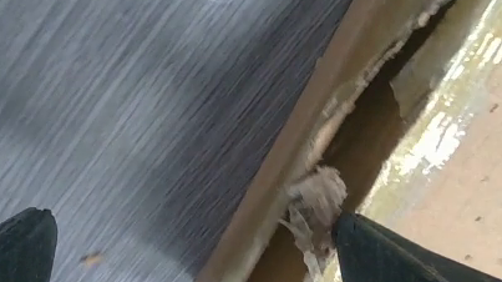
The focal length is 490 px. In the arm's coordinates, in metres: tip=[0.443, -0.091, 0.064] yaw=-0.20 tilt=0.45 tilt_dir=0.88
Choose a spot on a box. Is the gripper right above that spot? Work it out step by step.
Box: pixel (450, 101)
Spot straight below the gripper: (168, 150)
Gap right in the picture: about 0.070 m
Gap up in the picture: about 0.037 m
Picture right, in the arm's axes = (cos(yaw), sin(yaw)) = (cos(-0.20), sin(-0.20)) = (0.980, -0.199)
Picture up, in the arm's axes = (-sin(yaw), cos(yaw)) = (0.199, 0.980)
Move = gap right * picture right + gap up * picture up = 0.070 * (0.980, -0.199) + 0.037 * (0.199, 0.980) = (0.076, 0.022) m
New position = tip + move = (0.443, -0.091) + (0.076, 0.022) = (0.519, -0.069) m
Distance to move = sqrt(0.076^2 + 0.022^2) = 0.079 m
Lined up (within 0.02 m)? 0.079 >= 0.02, so no
